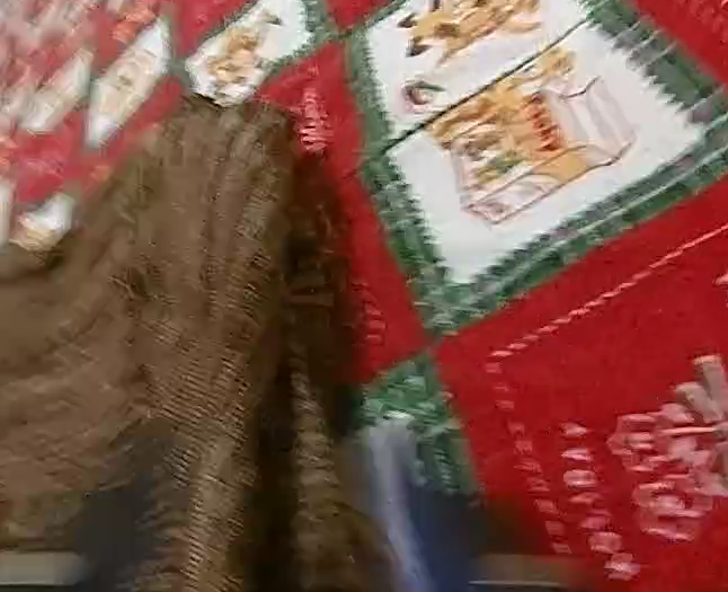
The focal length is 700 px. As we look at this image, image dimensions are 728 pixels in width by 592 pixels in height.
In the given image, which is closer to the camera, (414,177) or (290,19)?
(414,177)

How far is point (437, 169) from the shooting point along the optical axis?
0.204 m

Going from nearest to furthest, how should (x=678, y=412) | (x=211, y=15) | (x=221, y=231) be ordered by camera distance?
(x=678, y=412)
(x=221, y=231)
(x=211, y=15)

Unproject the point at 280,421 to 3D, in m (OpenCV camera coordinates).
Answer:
(-0.020, 0.031, 0.169)

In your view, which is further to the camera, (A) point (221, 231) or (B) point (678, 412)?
(A) point (221, 231)

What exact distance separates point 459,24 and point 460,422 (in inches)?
5.48

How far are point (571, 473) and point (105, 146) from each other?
33.9 cm

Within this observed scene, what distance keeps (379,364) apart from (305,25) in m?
0.178

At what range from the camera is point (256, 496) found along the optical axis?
0.496ft

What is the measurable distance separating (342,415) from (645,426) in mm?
80

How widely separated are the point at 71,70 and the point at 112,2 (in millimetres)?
74

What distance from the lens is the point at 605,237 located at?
0.522ft

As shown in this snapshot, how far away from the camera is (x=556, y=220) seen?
0.558 ft

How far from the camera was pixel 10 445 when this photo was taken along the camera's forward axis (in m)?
0.220

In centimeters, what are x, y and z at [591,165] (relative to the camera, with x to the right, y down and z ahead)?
(5.9, -3.3, 17.0)

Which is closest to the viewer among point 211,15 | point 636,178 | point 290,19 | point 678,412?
point 678,412

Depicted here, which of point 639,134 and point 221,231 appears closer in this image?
point 639,134

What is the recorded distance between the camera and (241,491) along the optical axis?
5.82 inches

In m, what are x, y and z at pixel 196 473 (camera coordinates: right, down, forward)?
(-0.037, 0.041, 0.152)

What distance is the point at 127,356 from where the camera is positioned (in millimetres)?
204

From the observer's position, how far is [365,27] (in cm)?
26.4

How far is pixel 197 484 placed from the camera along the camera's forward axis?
0.490 ft

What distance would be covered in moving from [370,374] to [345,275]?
0.035 meters
